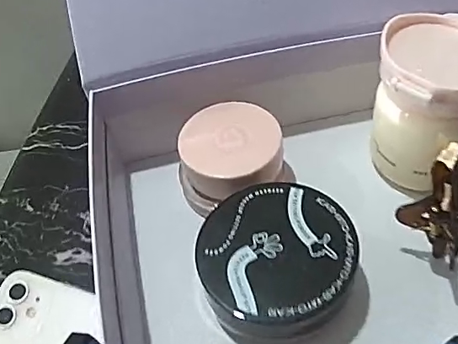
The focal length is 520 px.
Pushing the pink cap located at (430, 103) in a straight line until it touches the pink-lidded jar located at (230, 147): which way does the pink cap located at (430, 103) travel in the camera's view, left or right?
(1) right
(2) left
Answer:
(2) left
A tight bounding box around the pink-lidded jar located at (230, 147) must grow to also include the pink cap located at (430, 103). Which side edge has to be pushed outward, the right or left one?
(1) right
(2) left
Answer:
(1) right
